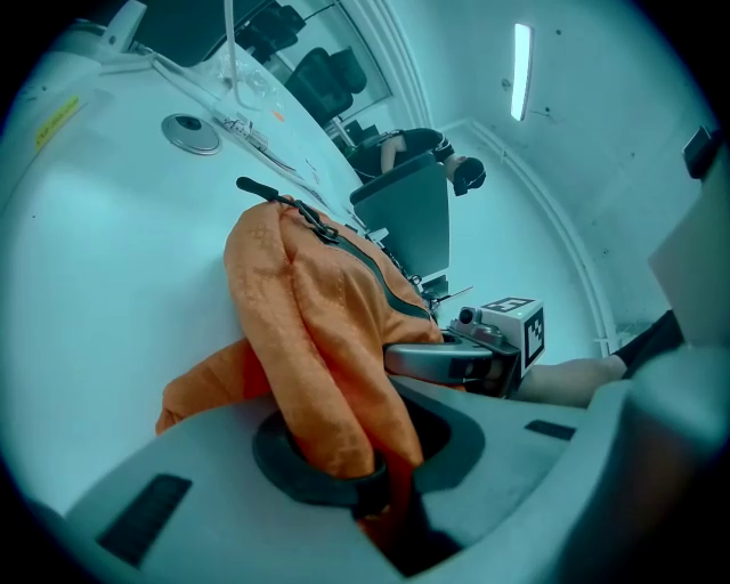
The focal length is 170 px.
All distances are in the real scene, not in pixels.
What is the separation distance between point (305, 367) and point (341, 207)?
395mm

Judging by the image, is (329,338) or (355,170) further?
(355,170)

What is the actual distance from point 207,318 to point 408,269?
875mm

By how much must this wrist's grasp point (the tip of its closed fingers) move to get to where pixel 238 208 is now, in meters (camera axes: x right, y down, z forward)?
(-0.117, -0.127, 0.012)

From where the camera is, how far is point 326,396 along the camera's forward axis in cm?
6.0

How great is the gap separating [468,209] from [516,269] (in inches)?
41.72

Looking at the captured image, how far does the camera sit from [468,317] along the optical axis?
19.1 cm

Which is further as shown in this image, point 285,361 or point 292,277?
point 292,277

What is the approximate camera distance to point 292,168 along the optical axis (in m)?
0.212

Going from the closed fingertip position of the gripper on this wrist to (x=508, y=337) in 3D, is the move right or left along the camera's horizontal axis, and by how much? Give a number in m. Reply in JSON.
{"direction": "right", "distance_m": 0.136}

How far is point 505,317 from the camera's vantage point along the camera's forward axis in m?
0.143

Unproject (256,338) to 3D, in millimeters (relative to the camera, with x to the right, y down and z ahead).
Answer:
(-46, 20, 66)

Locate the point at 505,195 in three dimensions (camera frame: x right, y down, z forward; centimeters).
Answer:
(203.6, -139.3, 186.1)

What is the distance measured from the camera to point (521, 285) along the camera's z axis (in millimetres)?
1735

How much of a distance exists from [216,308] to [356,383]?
9.2 centimetres

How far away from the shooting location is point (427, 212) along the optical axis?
45.6cm

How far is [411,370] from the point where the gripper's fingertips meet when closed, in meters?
0.036

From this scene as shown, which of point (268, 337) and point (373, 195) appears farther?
point (373, 195)

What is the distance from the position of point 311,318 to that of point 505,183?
10.554 ft

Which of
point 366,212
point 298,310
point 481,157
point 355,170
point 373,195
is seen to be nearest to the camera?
point 298,310

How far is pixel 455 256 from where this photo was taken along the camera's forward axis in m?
2.136

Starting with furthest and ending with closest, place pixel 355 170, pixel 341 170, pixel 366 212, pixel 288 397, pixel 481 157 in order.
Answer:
pixel 481 157 > pixel 355 170 > pixel 341 170 > pixel 366 212 > pixel 288 397

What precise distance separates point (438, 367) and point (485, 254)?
96.99 inches

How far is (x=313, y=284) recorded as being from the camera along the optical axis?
0.282 ft

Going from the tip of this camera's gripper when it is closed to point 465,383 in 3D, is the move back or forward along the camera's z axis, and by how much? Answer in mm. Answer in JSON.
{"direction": "forward", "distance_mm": 26}

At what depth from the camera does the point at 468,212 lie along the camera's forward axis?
6.875ft

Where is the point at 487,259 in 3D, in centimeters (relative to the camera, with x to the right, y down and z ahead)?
(162.0, -43.3, 195.4)
